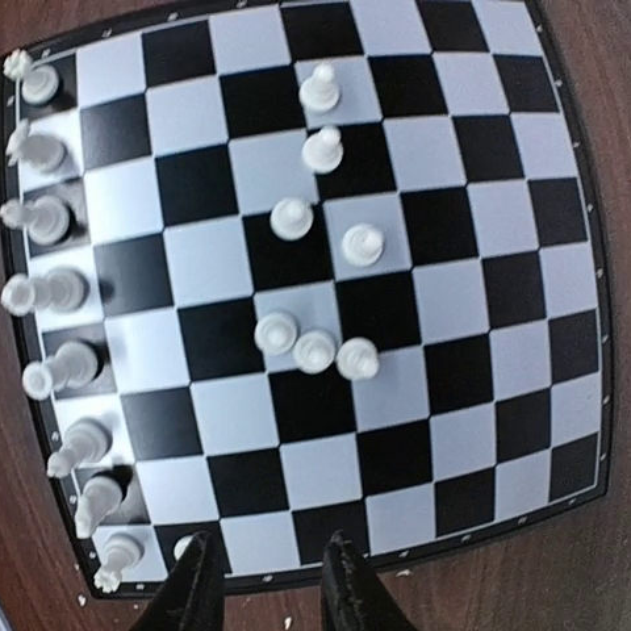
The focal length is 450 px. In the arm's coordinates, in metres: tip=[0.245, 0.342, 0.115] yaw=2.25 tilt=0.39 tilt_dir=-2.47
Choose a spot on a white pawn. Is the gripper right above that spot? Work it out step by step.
White pawn: at (72, 367)
Where the gripper would land: (271, 440)
Error right in the image ≈ -0.078 m
Error up in the image ≈ 0.032 m
Image right, in the arm's axes = (cos(yaw), sin(yaw)) = (cos(2.25), sin(2.25)) = (-0.628, 0.778)
Image up, in the arm's axes = (-sin(yaw), cos(yaw)) = (-0.778, -0.628)
Move = error right × image right + error up × image up = -0.078 × (-0.628, 0.778) + 0.032 × (-0.778, -0.628) = (0.024, -0.081) m
Target = tip + move = (0.245, 0.342) + (0.024, -0.081) = (0.269, 0.261) m
Length of the move = √(0.024² + (-0.081)²) = 0.084 m
Lined up (within 0.02 m)? 0.084 ≥ 0.02, so no
